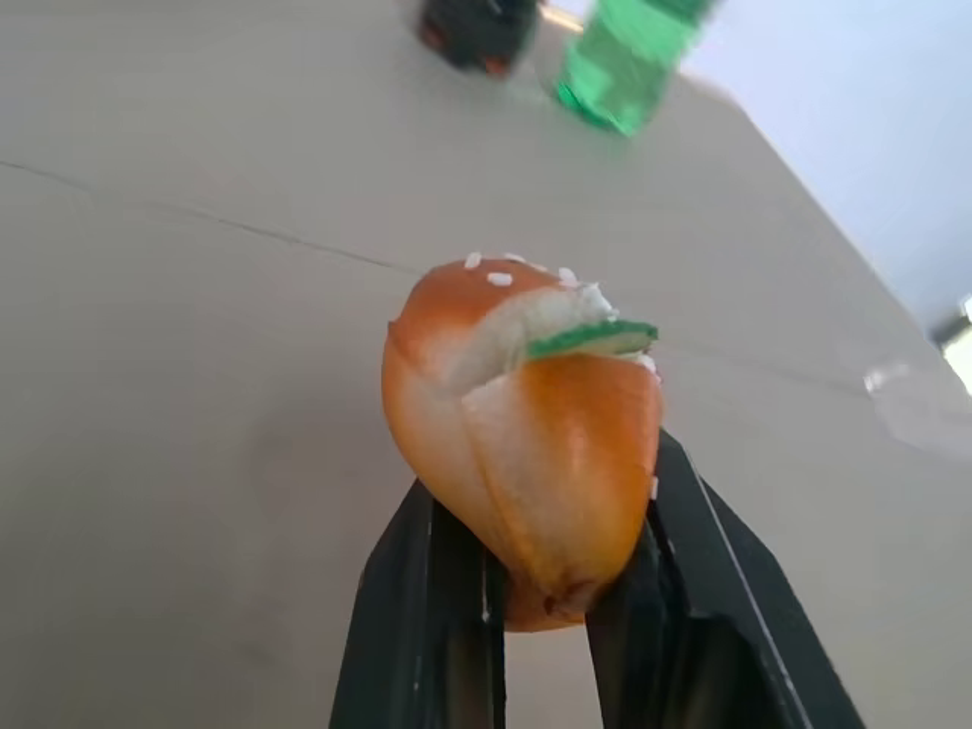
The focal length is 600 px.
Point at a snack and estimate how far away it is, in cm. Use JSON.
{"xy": [521, 395], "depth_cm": 6.0}
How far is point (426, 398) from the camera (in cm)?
6.3
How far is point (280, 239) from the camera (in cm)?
21.2
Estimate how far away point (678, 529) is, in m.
0.062
